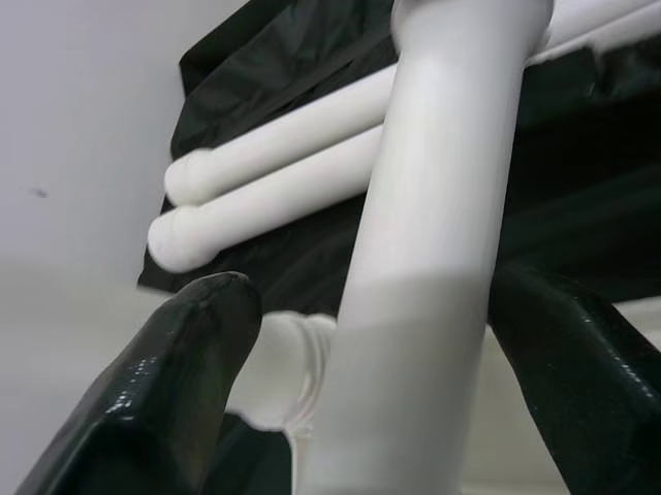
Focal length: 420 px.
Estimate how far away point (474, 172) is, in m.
0.095
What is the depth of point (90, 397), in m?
0.059
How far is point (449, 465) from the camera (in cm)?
8.2
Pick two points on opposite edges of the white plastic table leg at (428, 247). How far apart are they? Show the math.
True span ≈ 3.1 cm
Endpoints: (358, 234), (494, 260)
Apparent span = sqrt((494 - 358)^2 + (260 - 234)^2) = 138 px
